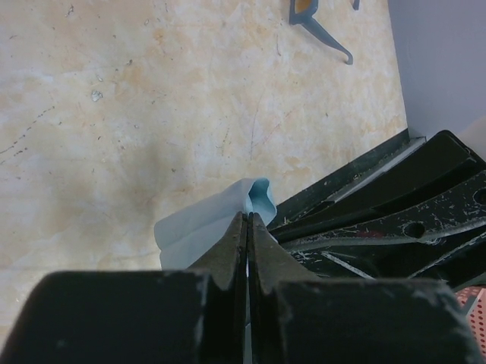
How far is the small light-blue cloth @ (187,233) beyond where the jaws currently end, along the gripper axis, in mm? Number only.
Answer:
10
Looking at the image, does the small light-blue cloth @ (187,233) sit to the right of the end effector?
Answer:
nope
